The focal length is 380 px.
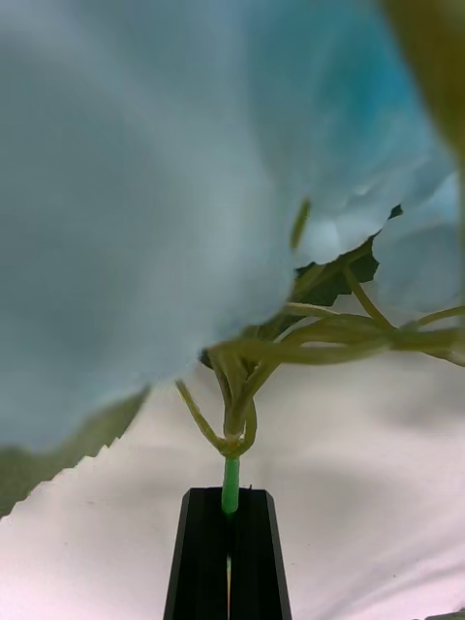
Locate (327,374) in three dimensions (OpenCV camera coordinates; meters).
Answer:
(0.029, 0.019, 0.112)

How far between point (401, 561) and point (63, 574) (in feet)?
0.43

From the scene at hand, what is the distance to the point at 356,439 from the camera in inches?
4.84

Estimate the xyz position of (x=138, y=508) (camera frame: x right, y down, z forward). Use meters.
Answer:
(-0.031, 0.067, 0.128)

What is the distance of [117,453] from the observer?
117 mm

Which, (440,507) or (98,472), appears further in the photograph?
(440,507)

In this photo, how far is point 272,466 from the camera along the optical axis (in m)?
0.12

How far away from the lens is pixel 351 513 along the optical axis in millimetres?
138

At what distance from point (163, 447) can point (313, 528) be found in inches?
2.66

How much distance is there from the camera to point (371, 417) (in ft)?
0.39

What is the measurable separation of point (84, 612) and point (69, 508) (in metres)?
0.06

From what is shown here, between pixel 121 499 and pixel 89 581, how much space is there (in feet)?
0.15

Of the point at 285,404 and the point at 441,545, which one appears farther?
the point at 441,545

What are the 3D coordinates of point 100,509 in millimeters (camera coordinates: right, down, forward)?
(-44, 67, 126)

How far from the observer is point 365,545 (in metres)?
0.15

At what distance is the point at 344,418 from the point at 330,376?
0.055 feet

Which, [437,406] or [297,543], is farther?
[297,543]

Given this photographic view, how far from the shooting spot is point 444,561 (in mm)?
154

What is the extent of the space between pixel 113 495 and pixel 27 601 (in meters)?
0.07

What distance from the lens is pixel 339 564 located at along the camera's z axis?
0.489ft

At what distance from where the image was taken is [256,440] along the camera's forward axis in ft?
0.39
